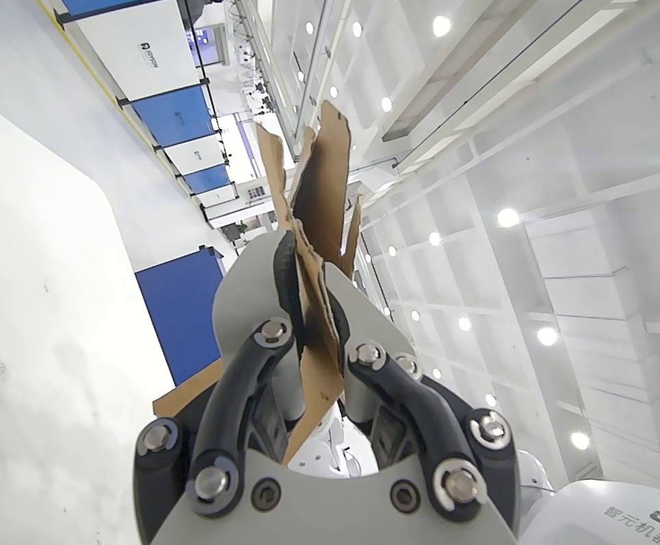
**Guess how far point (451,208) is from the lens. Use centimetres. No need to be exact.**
484 cm

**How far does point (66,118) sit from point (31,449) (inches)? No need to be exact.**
110 in

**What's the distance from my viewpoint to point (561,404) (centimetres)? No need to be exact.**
430 cm

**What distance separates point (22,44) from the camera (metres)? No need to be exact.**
1.86 m

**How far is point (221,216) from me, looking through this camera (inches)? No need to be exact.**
257 in

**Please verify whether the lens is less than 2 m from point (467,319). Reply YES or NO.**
NO

